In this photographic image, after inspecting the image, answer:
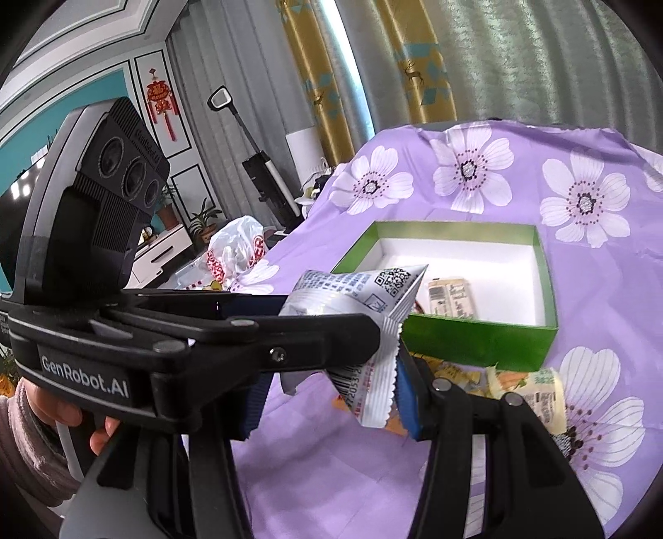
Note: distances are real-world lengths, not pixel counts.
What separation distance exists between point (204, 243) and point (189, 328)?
2.34 metres

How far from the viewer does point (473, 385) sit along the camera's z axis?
177mm

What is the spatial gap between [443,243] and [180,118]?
256.2 centimetres

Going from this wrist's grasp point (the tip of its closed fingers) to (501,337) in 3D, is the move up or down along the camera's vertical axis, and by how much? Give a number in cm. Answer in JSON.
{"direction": "down", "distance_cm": 2.3}

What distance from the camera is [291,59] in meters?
1.03

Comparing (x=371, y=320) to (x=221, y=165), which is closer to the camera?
(x=371, y=320)

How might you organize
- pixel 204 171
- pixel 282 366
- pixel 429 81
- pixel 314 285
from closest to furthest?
pixel 282 366 < pixel 314 285 < pixel 429 81 < pixel 204 171

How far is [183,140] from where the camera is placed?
6.148 ft

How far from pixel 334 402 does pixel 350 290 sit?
0.641 feet

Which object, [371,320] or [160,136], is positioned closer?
[371,320]

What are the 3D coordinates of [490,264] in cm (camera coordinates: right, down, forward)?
(24.7, -1.0, 34.4)

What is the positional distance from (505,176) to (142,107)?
2.67m

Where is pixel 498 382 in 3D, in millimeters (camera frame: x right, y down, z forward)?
(144, 97, 172)

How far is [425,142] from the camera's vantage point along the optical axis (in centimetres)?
55.7

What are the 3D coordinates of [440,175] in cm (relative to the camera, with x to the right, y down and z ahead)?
(26.4, -23.5, 55.6)

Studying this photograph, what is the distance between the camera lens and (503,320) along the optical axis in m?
0.26

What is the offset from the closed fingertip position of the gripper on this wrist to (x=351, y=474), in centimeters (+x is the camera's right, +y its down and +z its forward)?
(1.5, 14.1, 4.0)

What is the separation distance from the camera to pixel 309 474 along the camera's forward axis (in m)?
0.18

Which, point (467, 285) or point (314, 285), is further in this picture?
point (467, 285)

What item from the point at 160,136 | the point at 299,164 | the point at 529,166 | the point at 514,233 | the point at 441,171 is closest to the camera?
the point at 514,233

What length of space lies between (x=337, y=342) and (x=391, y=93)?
116.3cm

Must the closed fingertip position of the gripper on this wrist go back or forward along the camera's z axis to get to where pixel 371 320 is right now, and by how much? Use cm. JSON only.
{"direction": "back", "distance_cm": 4.3}

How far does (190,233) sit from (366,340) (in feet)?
7.69

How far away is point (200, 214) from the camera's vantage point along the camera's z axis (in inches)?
84.88

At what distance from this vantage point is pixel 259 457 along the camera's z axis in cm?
19.8

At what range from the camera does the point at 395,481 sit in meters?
0.15

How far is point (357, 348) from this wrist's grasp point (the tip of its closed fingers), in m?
0.05
